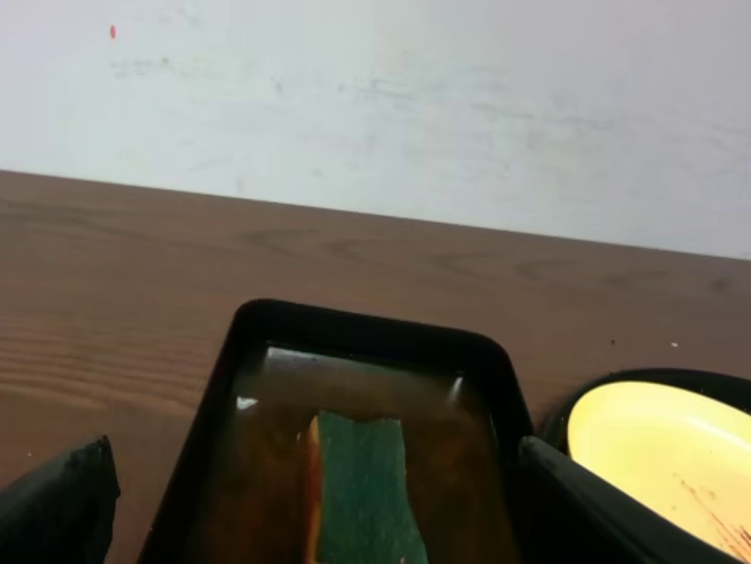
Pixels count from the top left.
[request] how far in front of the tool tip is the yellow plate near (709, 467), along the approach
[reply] 0.17 meters.
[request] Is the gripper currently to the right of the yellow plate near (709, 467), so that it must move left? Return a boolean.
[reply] False
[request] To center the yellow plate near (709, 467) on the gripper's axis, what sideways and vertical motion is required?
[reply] 0.25 meters to the right / 0.18 meters down.
